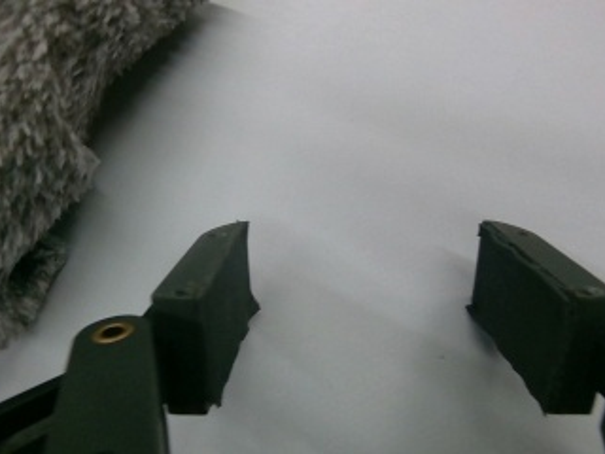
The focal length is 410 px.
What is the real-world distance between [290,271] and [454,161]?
0.073 metres

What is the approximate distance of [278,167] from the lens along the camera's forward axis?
161 millimetres

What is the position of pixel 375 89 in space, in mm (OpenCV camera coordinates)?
(30, -57, 168)

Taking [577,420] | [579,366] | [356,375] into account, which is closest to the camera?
[579,366]

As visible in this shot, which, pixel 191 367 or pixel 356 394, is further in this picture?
pixel 356 394

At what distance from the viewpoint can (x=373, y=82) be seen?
0.556 ft

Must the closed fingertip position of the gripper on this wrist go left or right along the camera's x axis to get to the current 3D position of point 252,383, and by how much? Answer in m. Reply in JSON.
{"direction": "left", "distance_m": 0.032}

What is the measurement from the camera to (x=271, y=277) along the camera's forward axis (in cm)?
14.4

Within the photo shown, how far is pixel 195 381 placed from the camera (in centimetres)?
7.5

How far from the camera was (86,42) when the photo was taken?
156 mm

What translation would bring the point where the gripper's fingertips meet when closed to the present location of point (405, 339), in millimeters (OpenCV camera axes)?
(16, 29, 17)

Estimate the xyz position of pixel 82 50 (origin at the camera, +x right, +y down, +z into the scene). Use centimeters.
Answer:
(-8.0, -6.5, 15.5)

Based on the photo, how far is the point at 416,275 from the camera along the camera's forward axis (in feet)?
0.445

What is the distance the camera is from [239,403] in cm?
13.0

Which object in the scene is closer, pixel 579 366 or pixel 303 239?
pixel 579 366

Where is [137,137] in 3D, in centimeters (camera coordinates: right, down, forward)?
(-7.0, -3.8, 18.0)

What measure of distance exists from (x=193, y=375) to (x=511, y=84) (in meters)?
0.157

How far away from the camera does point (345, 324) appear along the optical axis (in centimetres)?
13.4

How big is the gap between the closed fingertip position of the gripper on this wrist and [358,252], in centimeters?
3.1

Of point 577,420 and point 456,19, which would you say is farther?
point 456,19

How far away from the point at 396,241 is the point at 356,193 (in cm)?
2.3

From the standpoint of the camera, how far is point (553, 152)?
0.472ft

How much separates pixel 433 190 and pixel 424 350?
5.7cm

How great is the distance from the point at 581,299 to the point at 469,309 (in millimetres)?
68

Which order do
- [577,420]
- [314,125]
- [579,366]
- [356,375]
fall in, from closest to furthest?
[579,366], [577,420], [356,375], [314,125]

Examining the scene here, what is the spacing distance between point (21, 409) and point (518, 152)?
0.516ft

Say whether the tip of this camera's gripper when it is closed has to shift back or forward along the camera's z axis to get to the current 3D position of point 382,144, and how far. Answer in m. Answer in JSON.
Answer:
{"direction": "forward", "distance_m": 0.045}
